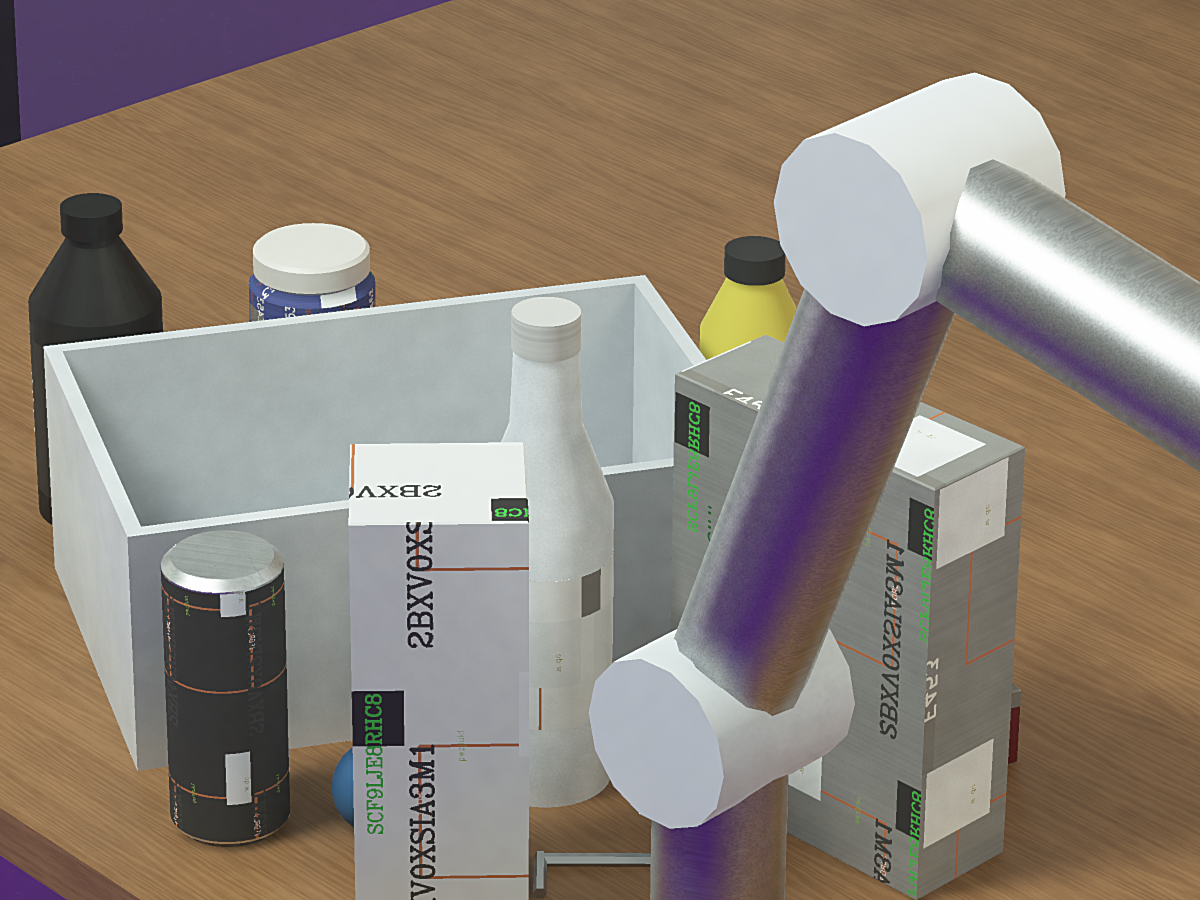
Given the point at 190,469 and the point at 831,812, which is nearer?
the point at 831,812

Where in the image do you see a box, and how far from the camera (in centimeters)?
[440,670], 194.8 centimeters

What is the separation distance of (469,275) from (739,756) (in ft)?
2.720

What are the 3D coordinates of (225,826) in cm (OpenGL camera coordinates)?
(-16.4, -16.5, -207.1)

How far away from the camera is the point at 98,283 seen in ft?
7.506

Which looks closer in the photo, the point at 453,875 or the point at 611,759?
the point at 611,759

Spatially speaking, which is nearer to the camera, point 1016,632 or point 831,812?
point 831,812

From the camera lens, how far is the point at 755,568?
1.784 m

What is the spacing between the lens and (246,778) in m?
2.061

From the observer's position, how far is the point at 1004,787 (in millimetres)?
2064

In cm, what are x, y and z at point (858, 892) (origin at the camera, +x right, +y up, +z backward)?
(11.2, -19.2, -205.1)

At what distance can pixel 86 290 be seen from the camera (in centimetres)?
228.7

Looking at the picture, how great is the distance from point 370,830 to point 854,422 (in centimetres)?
35.8

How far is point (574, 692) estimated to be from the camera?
2.088 metres

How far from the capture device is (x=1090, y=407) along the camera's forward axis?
8.114 feet

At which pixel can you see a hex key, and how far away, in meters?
(581, 862), 2.065 meters

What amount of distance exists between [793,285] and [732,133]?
21.3 cm

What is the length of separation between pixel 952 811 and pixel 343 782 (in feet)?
0.874

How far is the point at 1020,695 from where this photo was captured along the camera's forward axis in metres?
2.134
